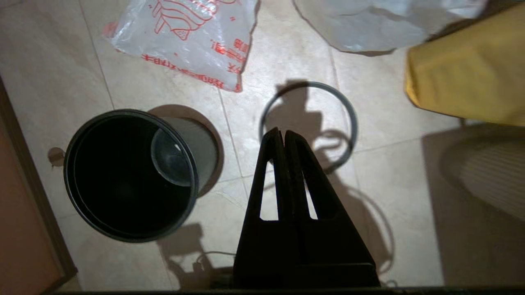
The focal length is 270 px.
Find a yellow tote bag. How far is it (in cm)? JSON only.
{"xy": [465, 68], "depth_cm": 46.4}
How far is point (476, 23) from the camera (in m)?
0.427
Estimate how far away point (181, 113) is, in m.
0.723
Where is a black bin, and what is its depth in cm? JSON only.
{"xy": [141, 162], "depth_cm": 69.6}
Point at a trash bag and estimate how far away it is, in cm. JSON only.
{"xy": [186, 35], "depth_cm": 57.4}
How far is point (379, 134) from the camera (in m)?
0.679
